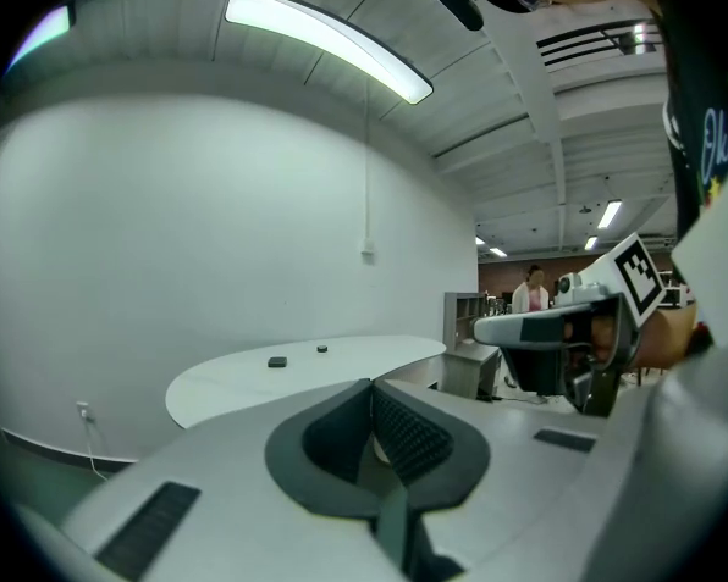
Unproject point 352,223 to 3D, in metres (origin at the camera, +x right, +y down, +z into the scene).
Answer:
(-0.073, -0.417, 1.099)

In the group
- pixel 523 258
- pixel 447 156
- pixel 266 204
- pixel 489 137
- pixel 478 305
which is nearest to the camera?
pixel 266 204

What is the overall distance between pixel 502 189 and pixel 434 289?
1.95 m

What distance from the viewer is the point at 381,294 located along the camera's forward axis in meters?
1.25

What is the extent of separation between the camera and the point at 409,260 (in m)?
1.40

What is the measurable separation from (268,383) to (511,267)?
599.7 cm

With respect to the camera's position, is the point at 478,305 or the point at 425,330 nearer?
the point at 425,330

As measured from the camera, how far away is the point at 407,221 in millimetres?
1373

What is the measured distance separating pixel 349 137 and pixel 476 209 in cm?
261.6

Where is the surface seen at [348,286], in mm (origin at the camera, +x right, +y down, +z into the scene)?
(-92, -29, 1103)

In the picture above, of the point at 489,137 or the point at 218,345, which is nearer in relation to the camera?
the point at 218,345

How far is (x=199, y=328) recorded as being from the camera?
26.26 inches

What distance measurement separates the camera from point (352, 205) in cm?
109.0

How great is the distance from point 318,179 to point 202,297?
85.8 centimetres

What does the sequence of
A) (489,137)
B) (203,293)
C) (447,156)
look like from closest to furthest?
(203,293)
(489,137)
(447,156)

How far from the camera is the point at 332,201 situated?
101.6 centimetres

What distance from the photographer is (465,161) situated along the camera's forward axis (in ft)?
4.61

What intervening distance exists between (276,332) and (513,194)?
10.758 ft

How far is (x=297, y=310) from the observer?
3.059 ft

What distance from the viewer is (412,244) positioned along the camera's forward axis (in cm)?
141.3

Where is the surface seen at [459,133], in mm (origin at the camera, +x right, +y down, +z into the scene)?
(865, -1446, 1251)

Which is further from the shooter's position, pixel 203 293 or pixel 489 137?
pixel 489 137

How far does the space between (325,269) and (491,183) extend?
2.50 m
